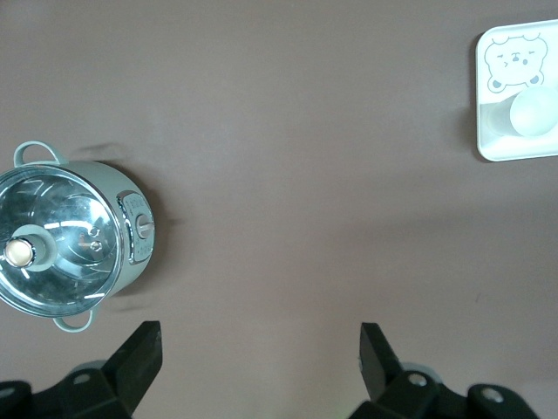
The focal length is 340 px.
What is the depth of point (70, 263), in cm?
58.4
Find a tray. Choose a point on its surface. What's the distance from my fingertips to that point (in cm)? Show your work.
Where the fingertips would meet: at (260, 341), depth: about 16.4 cm
Tray: at (489, 131), depth: about 58.8 cm
Ahead = object depth - fingertip depth = 58.8 - 16.4 = 42.4 cm
Right of the fingertips: about 37.5 cm
Down from the fingertips: about -20.6 cm
Total distance = sqrt(ahead^2 + right^2 + down^2) = sqrt(42.4^2 + 37.5^2 + (-20.6)^2) = 60.2 cm
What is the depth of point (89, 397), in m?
0.096
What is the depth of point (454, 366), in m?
0.661
